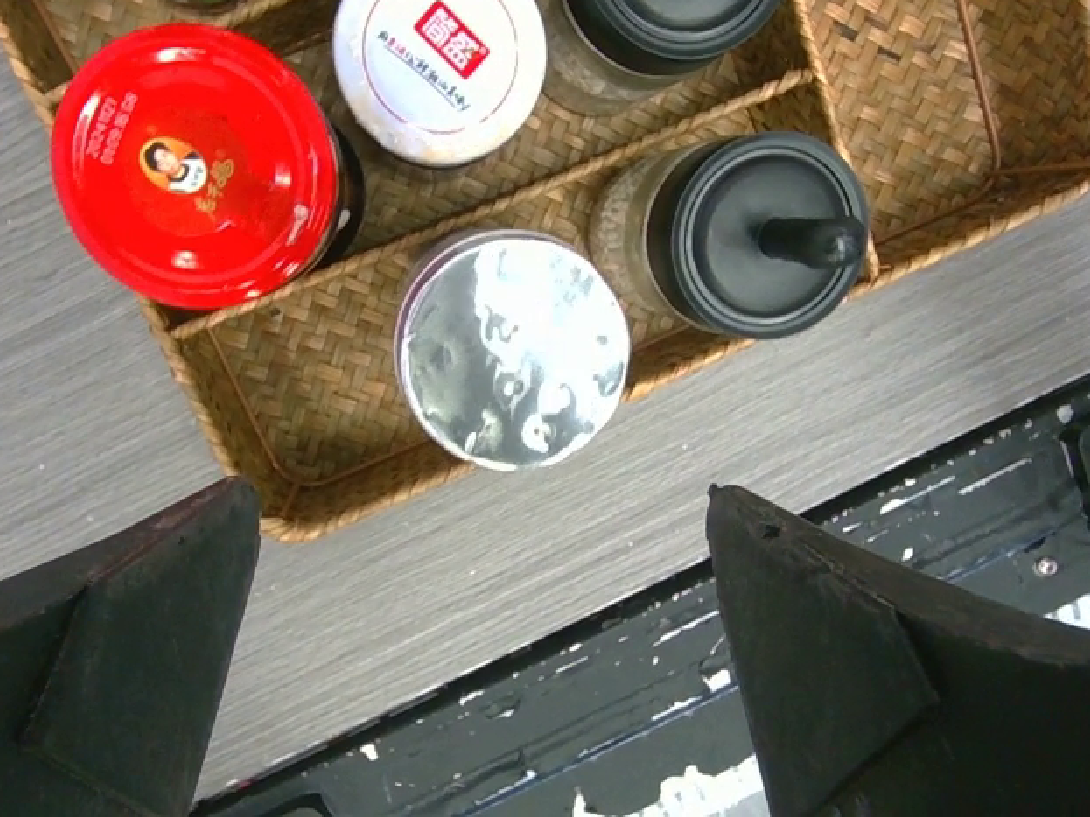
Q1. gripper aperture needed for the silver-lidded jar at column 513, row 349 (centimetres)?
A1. 5.6

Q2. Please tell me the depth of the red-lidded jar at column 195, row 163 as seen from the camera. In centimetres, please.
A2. 17.6

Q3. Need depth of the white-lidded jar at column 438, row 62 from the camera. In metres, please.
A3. 0.214

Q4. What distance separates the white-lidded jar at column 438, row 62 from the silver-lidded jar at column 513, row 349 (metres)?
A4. 0.093

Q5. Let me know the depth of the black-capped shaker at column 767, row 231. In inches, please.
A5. 8.4

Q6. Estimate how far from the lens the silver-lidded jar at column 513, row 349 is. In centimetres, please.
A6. 17.9

